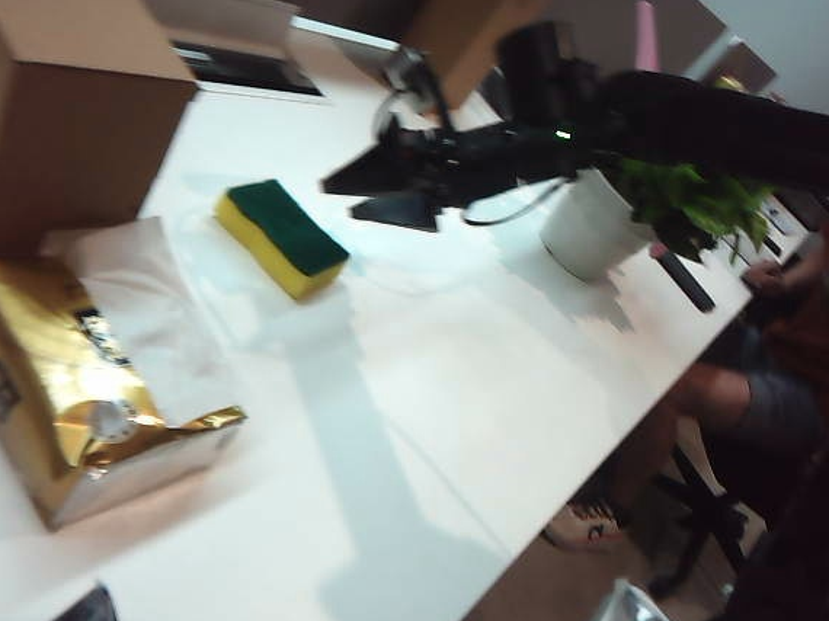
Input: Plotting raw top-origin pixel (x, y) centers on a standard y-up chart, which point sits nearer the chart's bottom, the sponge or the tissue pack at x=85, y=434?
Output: the sponge
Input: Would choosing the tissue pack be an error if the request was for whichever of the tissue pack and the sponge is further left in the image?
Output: no
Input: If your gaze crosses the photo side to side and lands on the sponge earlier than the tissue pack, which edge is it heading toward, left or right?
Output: left
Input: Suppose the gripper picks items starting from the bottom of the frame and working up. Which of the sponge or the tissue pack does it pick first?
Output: the tissue pack
